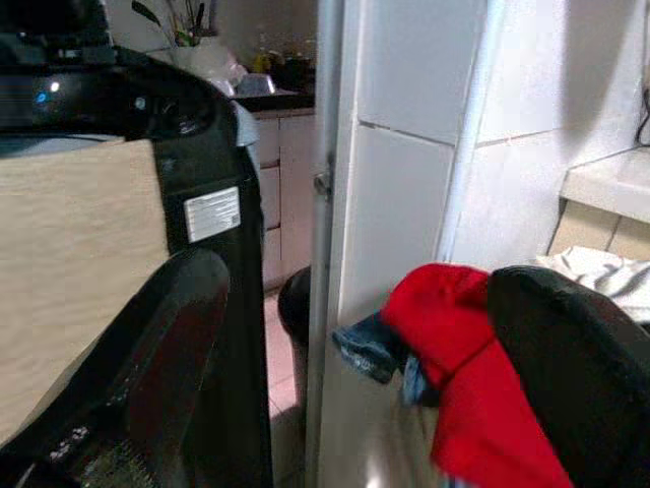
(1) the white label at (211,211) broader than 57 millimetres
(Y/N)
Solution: N
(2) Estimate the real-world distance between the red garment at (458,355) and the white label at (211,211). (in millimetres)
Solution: 269 millimetres
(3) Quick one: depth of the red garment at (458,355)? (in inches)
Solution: 9.4 inches
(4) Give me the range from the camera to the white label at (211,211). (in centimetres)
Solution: 40.5 centimetres
